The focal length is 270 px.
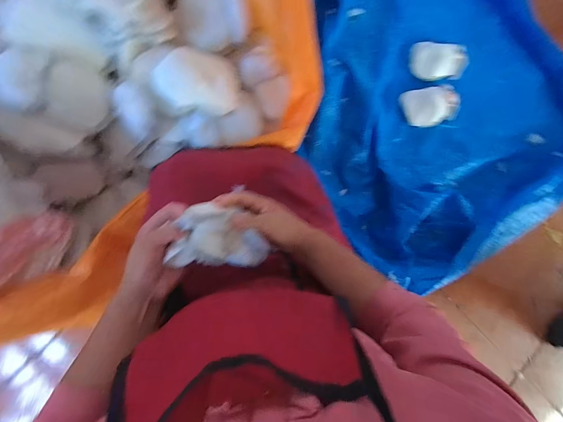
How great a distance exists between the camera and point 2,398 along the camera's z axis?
0.761m

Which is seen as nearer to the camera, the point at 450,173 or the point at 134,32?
the point at 134,32

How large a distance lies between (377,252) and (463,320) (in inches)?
17.06

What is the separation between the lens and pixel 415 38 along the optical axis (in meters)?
0.930

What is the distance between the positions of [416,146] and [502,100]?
34.1 centimetres

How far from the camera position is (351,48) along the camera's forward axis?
0.901m

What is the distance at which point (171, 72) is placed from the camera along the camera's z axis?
563mm

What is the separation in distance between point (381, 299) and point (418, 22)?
1026 millimetres

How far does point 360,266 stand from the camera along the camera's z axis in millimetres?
383

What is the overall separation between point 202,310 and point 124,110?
50.3 cm

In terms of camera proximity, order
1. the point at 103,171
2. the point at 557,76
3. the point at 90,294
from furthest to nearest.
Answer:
the point at 557,76 → the point at 103,171 → the point at 90,294

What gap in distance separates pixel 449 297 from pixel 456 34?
0.908m

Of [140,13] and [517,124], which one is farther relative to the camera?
[517,124]

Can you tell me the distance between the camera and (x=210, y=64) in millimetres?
579

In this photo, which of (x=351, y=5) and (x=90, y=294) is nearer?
(x=90, y=294)

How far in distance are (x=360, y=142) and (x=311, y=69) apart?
37.7cm

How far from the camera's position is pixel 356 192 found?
2.948ft

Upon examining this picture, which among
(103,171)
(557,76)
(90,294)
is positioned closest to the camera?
(90,294)

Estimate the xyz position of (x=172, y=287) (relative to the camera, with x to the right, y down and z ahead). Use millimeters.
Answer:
(-147, 103, 368)

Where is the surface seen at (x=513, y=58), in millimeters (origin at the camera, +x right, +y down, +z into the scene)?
(776, -509, 896)

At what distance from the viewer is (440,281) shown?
817mm

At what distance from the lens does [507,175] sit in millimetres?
918

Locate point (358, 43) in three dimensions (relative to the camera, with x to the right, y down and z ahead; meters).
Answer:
(0.259, -0.562, 0.907)
